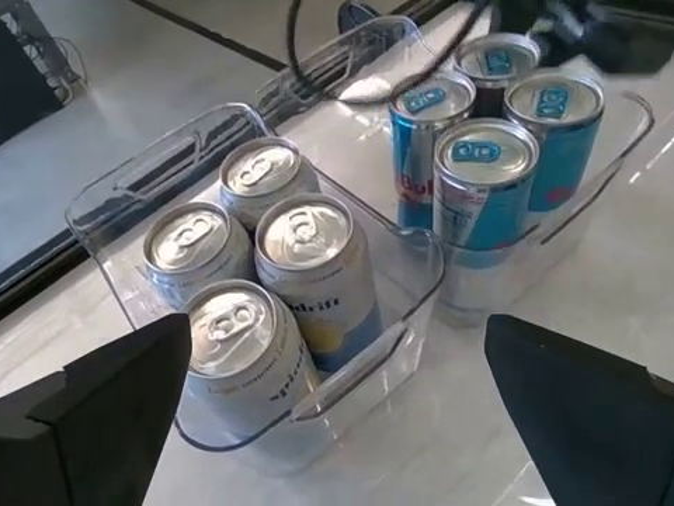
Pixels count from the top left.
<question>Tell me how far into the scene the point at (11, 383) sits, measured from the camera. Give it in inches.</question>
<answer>Roughly 14.6 inches from the viewpoint.</answer>
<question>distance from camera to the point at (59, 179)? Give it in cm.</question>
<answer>Around 207.4 centimeters.</answer>
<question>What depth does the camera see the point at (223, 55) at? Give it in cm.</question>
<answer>It's roughly 255.4 centimeters from the lens.</answer>
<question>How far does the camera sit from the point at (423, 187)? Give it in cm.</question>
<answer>About 30.2 centimeters.</answer>
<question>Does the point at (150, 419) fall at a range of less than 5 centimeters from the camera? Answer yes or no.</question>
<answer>No</answer>
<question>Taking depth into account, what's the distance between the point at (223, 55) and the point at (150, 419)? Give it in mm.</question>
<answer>Roughly 2796 millimeters in a straight line.</answer>
